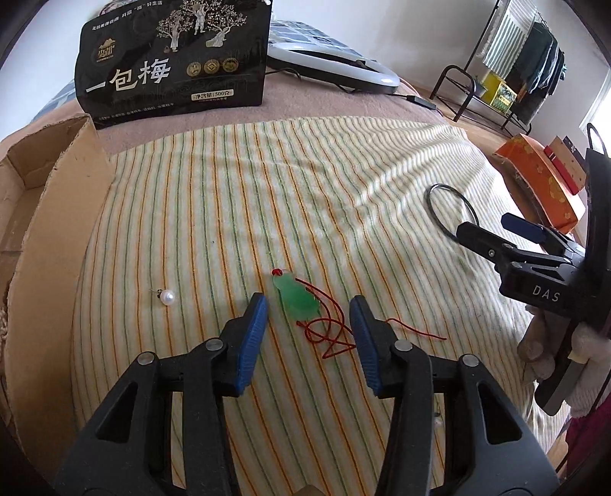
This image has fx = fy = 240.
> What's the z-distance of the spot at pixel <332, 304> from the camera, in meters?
Its depth is about 0.130 m.
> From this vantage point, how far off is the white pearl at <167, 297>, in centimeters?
Roughly 10.8 cm.
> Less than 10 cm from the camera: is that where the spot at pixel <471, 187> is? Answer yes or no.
No.
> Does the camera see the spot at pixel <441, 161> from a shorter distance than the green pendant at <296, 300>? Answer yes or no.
No.
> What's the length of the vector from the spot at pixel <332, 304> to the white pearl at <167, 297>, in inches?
roughly 3.6 in
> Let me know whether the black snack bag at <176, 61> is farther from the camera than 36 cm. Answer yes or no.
No.
